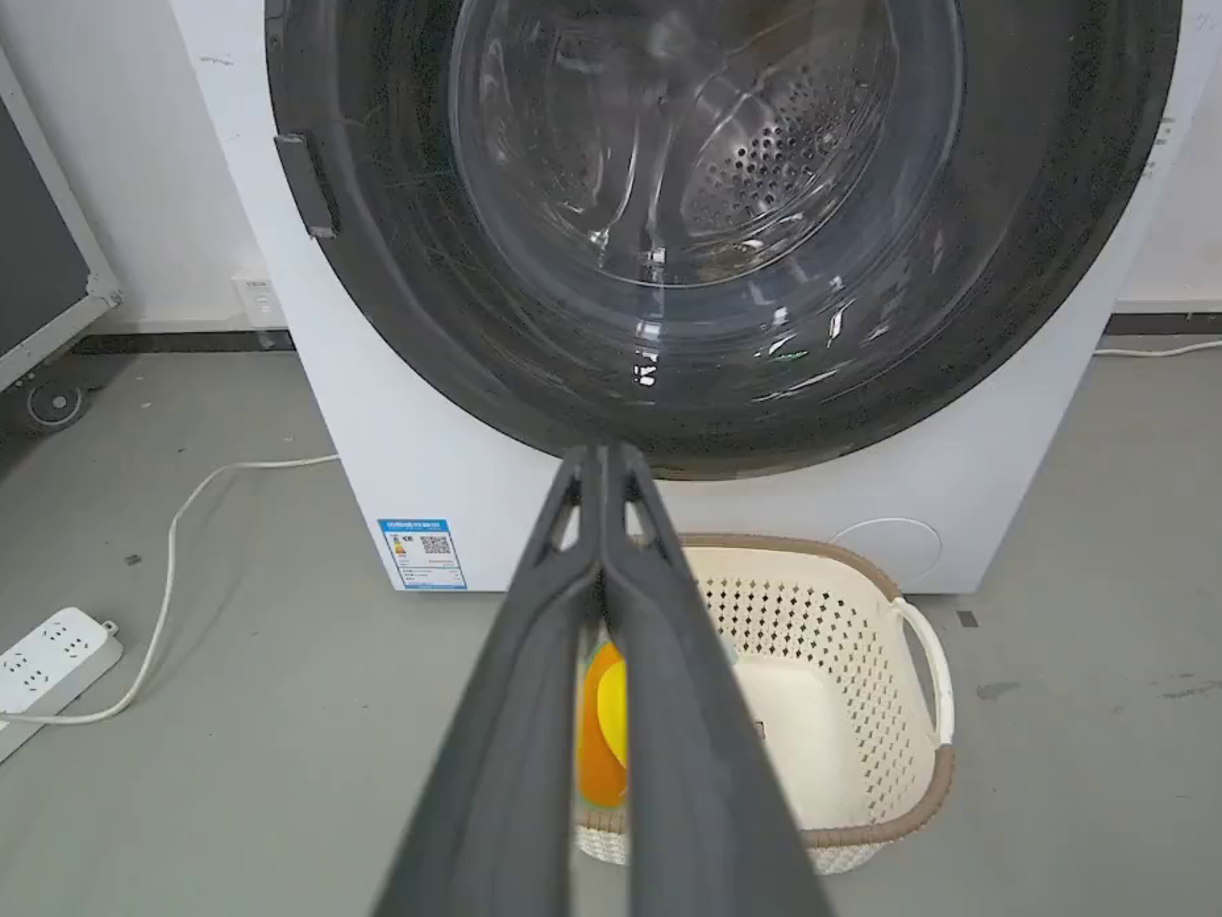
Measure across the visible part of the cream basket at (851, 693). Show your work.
Actual size ~ 23.4 cm
Opposite edges: (787, 539), (909, 833)
Size in the image = sqrt((909 - 787)**2 + (833 - 539)**2) = 318 px
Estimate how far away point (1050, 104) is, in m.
0.33
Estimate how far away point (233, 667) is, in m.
0.67
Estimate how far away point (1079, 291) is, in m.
0.43
